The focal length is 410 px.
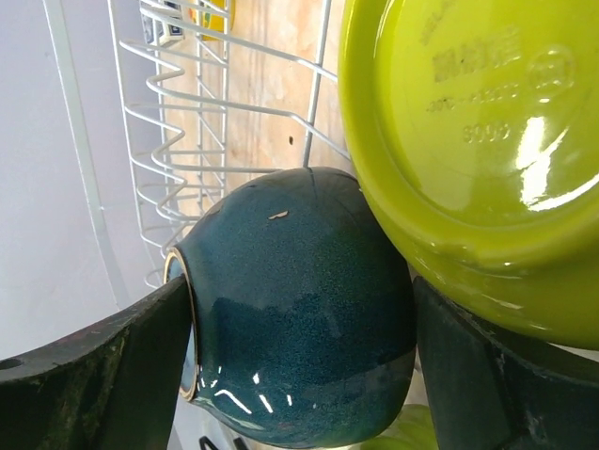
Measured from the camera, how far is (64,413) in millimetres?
65

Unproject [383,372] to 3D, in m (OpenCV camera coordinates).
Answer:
(0.027, 0.047, 0.127)

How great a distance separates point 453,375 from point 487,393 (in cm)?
1.9

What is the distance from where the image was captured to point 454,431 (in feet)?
0.322

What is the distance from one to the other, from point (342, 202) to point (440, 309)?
0.049 metres

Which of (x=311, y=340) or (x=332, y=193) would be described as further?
(x=332, y=193)

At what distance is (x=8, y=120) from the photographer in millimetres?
509

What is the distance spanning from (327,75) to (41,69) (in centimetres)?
46.1

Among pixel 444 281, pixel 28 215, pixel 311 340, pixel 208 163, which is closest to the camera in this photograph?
pixel 444 281

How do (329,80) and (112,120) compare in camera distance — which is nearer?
(329,80)

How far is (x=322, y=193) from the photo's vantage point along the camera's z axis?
0.142m

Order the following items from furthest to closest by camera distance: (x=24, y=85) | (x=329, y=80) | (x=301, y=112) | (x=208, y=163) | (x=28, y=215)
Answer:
(x=28, y=215) > (x=24, y=85) > (x=208, y=163) > (x=301, y=112) > (x=329, y=80)

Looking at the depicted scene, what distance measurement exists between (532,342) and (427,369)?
41 mm

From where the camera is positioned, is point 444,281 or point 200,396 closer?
point 444,281

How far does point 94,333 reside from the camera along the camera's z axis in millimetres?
93

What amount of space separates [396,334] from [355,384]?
0.020 metres

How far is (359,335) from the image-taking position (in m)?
0.124

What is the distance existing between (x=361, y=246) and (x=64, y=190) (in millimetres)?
547

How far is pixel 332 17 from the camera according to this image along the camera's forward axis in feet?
0.659

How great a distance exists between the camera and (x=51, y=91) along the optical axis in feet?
1.710

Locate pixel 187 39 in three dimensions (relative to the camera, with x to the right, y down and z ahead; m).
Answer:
(-0.108, -0.180, 0.399)

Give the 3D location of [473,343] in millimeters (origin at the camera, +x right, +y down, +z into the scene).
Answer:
(38, 26, 87)

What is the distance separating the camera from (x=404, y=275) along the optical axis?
13.6cm
